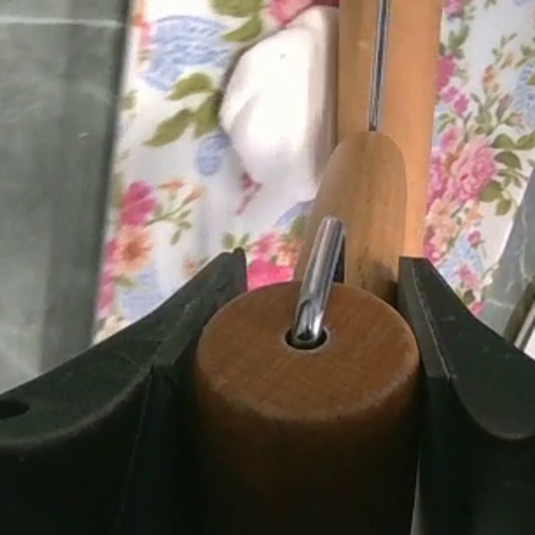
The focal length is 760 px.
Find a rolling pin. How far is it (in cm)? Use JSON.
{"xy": [306, 348], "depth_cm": 10.1}
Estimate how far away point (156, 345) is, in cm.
9.7
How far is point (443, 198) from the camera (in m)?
0.341
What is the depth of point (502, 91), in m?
0.336
